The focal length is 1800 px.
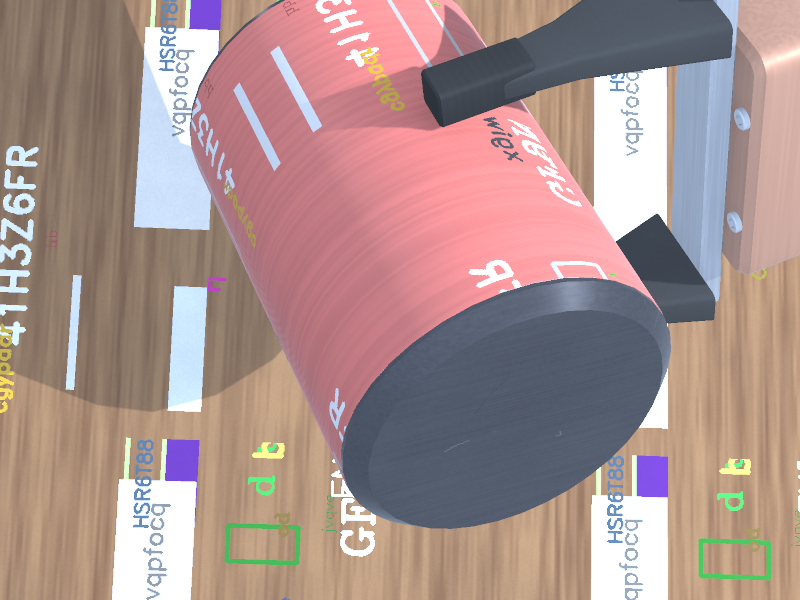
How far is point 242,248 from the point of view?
15.79 inches

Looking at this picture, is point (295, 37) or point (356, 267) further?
point (295, 37)

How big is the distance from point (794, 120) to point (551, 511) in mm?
377

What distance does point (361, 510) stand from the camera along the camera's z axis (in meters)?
0.745

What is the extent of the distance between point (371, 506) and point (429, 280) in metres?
0.054

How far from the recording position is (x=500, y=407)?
363 millimetres

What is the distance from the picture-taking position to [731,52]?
14.71 inches

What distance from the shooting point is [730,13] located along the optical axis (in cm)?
37.7

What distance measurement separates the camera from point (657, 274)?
442 mm

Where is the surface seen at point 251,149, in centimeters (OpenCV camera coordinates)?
(-3.2, -3.3, 39.3)

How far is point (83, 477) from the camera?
74.1cm

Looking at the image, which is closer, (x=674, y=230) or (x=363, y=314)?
(x=363, y=314)

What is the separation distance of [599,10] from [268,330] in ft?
1.308

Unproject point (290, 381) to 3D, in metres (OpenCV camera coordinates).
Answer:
(-0.046, 0.034, 0.754)

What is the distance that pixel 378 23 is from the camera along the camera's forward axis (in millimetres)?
397

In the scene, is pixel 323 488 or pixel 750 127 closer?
pixel 750 127

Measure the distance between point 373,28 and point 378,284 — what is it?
6.9 cm
